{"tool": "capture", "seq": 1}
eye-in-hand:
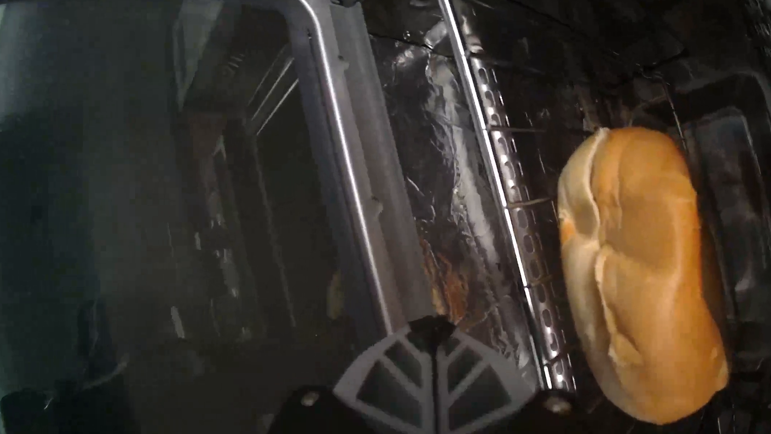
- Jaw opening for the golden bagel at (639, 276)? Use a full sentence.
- The golden bagel at (639, 276) is approximately 3.9 cm in width.
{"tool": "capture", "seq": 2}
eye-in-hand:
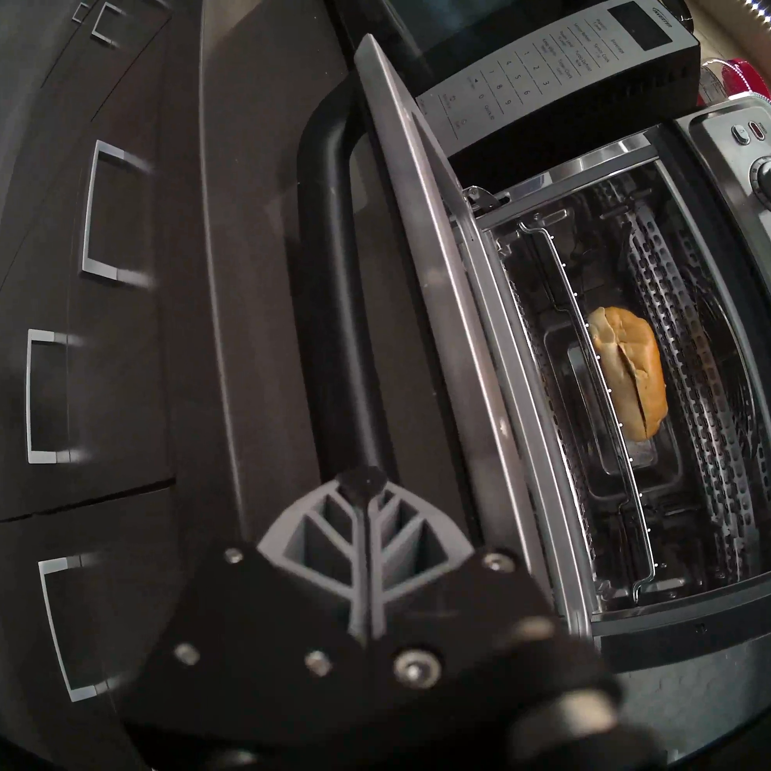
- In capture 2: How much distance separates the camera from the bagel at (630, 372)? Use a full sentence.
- The distance between the lens and the bagel at (630, 372) is 25.9 cm.
